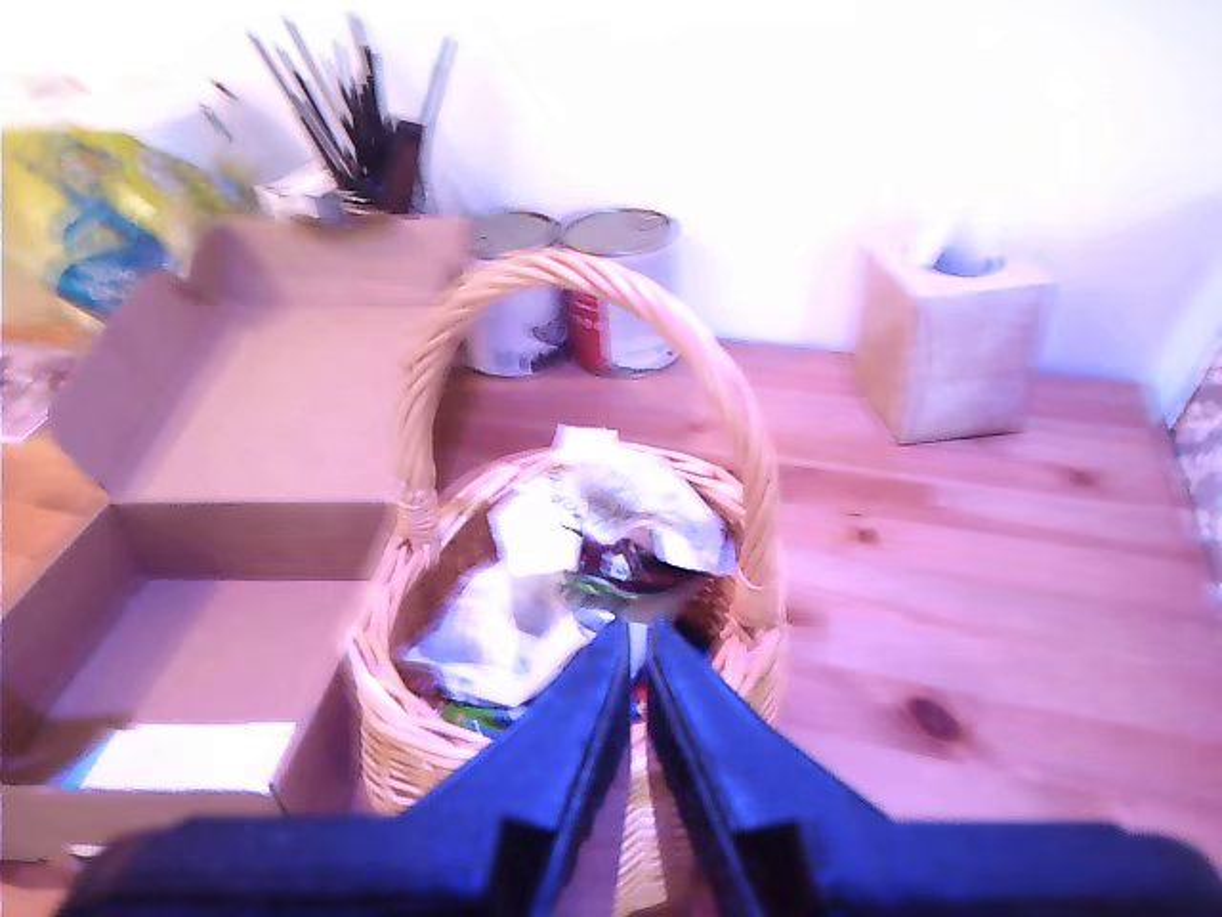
need width of the tissue box at (949, 335)
(in inches)

5.5

How far is the tissue box at (949, 335) located from the basket at (384, 709) in inches?

18.5

Give the depth of the tissue box at (949, 335) relative to the camera. (in inches)

24.2

